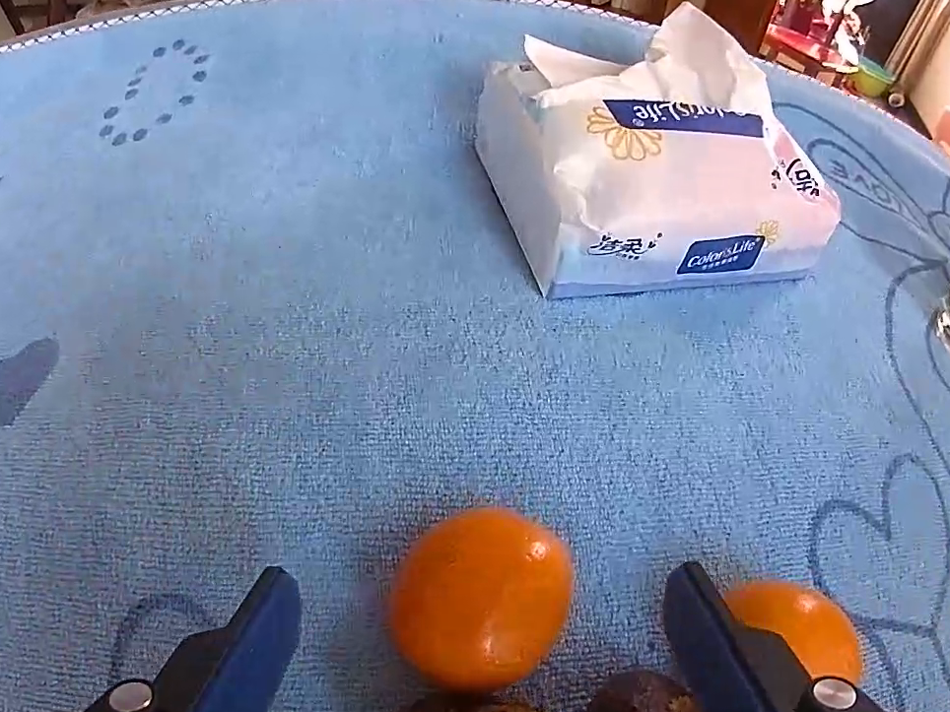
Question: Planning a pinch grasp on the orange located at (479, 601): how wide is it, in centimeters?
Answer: It's about 3.6 centimeters across.

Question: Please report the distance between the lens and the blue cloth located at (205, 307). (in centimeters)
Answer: The blue cloth located at (205, 307) sits about 17.5 centimeters away.

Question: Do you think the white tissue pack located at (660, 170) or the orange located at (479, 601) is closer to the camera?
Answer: The nearer one is the orange.

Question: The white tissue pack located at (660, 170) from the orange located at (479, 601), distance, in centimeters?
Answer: 14.1 centimeters

